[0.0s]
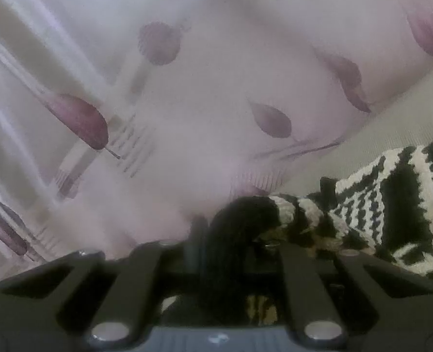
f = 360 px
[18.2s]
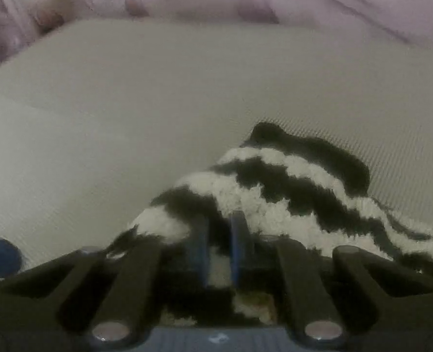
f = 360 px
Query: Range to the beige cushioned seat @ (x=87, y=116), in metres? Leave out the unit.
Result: 0.348
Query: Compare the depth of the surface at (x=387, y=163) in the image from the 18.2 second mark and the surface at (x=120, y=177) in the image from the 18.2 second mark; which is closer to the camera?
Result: surface at (x=387, y=163) in the image from the 18.2 second mark
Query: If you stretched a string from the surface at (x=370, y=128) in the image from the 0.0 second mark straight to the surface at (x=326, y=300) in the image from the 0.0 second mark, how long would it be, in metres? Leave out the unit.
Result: 0.493
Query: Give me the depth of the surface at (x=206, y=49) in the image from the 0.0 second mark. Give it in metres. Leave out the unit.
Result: 0.543
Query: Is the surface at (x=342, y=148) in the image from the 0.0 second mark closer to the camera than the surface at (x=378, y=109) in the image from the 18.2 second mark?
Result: No.
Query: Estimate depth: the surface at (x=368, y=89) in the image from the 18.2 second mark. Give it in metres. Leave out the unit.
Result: 0.274
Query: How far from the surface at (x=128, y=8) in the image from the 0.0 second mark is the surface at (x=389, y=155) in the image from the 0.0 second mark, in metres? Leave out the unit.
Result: 0.454
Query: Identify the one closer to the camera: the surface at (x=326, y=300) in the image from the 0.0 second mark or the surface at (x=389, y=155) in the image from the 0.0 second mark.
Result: surface at (x=326, y=300) in the image from the 0.0 second mark
